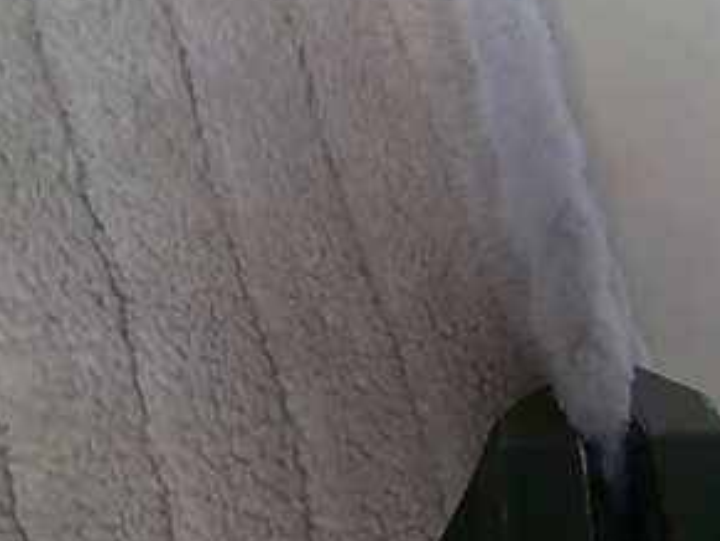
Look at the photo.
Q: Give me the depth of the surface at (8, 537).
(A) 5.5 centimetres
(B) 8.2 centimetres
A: B
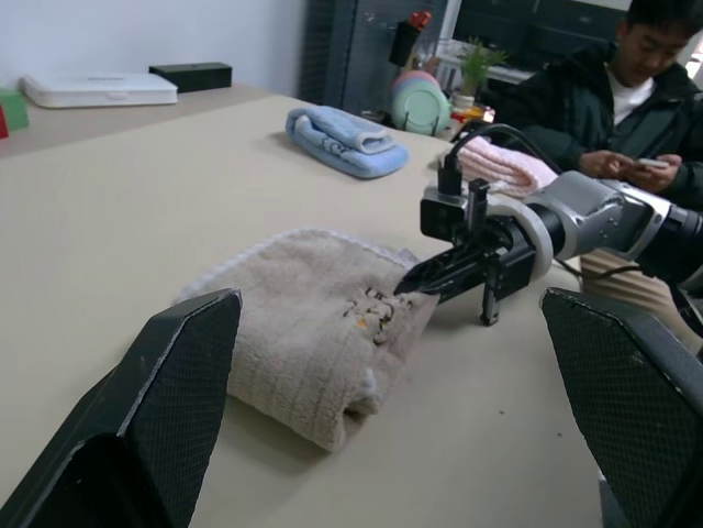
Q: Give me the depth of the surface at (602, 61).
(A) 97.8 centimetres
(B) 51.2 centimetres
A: A
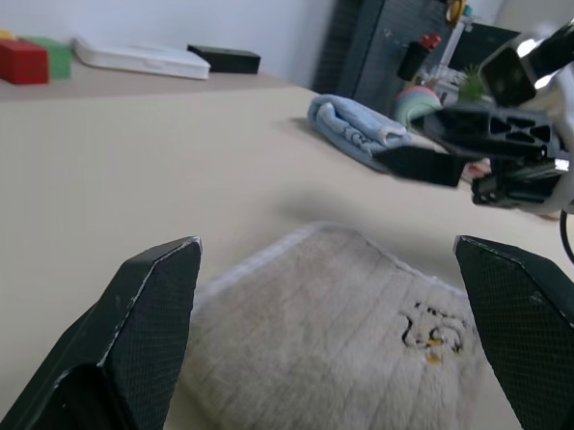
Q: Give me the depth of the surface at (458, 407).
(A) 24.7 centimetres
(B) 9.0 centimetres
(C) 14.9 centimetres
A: C
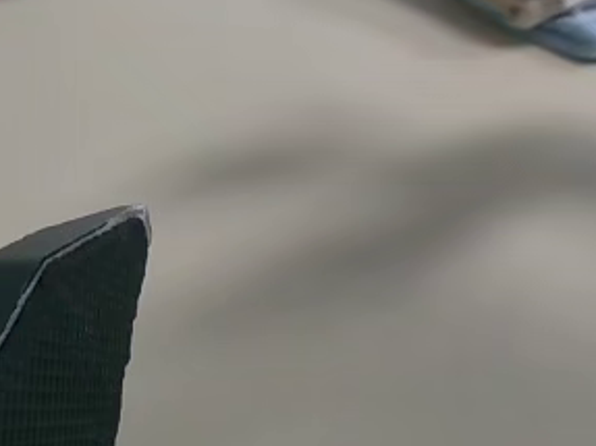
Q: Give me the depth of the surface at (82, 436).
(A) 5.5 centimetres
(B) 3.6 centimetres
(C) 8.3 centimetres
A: C
